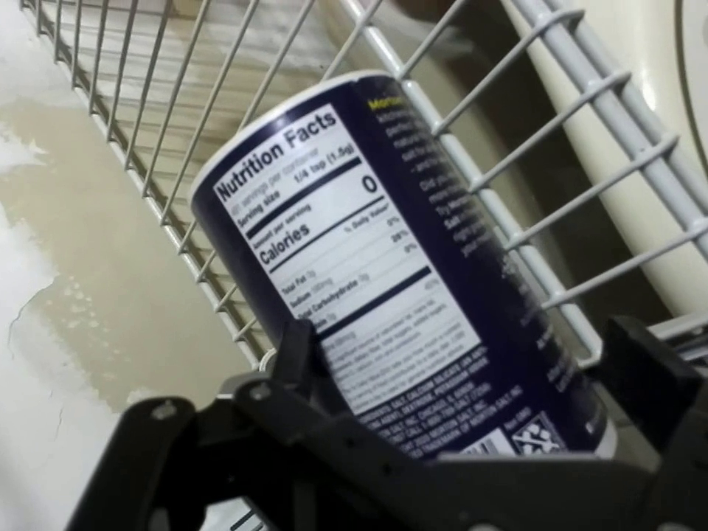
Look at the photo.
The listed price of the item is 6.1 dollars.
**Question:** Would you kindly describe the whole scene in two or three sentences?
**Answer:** A dark blue cylindrical container with a white nutrition label rests among white wire racking. Black gripper parts are visible along the bottom of the picture, and a worn white and beige surface is on the left. A cream-coloured object sits behind the wires at the upper right.

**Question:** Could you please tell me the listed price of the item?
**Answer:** The listed price of the item is 6.1 dollars.

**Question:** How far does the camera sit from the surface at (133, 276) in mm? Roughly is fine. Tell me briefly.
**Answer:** That's 395 mm.

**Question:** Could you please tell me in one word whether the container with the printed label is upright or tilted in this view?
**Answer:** Tilted

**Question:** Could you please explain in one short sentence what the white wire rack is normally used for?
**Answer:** It is normally used for holding or storing items.

